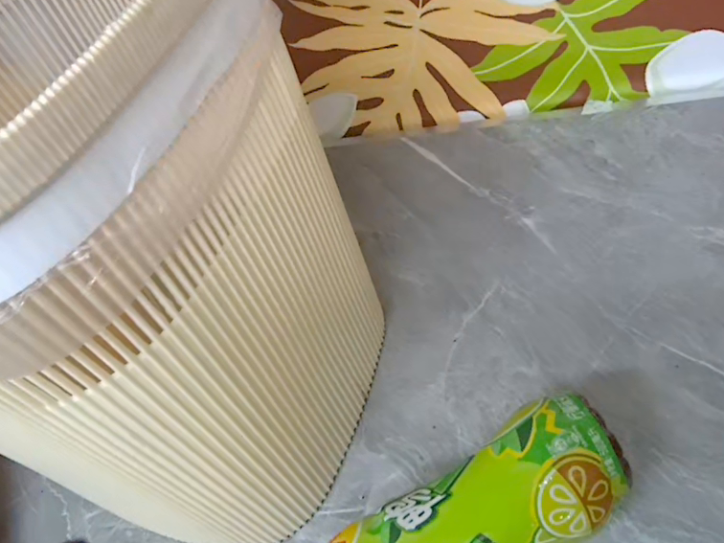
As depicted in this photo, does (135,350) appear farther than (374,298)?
No

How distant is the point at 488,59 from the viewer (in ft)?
1.874

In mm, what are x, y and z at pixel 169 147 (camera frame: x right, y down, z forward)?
(-71, -45, 246)

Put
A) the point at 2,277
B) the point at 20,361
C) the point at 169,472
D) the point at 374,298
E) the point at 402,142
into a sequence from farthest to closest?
1. the point at 402,142
2. the point at 374,298
3. the point at 169,472
4. the point at 20,361
5. the point at 2,277

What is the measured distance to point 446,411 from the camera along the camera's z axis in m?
0.434

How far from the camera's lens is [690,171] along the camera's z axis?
0.478m

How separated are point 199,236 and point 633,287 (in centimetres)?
30.6

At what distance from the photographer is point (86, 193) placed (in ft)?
0.724

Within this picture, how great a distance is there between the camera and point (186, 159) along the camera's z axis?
0.255 metres

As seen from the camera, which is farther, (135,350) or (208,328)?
(208,328)

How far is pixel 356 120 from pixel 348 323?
0.969ft

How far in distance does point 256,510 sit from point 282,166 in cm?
18.5

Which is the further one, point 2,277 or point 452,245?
point 452,245

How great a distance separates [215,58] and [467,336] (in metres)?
0.271

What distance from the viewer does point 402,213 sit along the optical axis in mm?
556

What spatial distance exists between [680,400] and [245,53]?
310mm

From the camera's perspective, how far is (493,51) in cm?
56.4

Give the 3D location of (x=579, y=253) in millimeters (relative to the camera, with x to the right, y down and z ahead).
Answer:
(164, -14, 469)

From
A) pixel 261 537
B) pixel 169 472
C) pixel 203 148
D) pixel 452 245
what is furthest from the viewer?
pixel 452 245

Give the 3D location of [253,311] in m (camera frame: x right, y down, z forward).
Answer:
(-0.051, 0.016, 0.319)

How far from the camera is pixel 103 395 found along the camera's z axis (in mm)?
273

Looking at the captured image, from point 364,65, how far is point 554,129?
0.188 metres

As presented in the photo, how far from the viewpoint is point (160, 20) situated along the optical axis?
0.230 m
